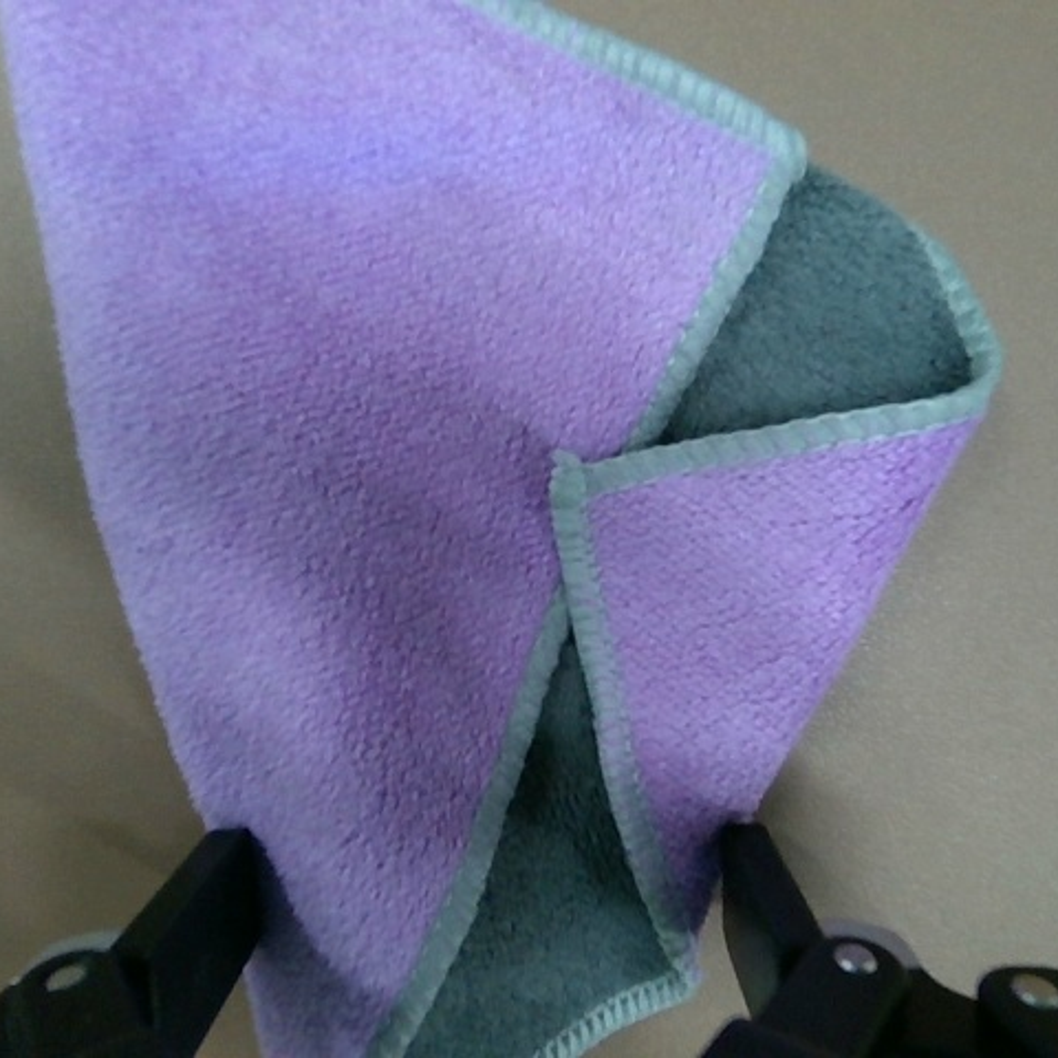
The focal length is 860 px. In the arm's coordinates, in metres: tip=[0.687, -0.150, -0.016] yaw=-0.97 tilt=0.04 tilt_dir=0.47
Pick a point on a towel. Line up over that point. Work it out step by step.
Towel: pixel (525, 413)
Spot straight below the gripper: (491, 842)
Offset right in the image ≈ 0.008 m
Offset up in the image ≈ 0.081 m
Image right, in the arm's axes = (cos(yaw), sin(yaw)) = (cos(-0.97), sin(-0.97)) = (0.565, -0.825)
Image up, in the arm's axes = (-sin(yaw), cos(yaw)) = (0.825, 0.565)
Move = offset right × image right + offset up × image up = 0.008 × (0.565, -0.825) + 0.081 × (0.825, 0.565) = (0.071, 0.039) m
New position = tip + move = (0.687, -0.150) + (0.071, 0.039) = (0.758, -0.111) m
Distance to move = √(0.071² + 0.039²) = 0.081 m
Lined up before the move (within 0.02 m)? 0.081 ≥ 0.02, so no
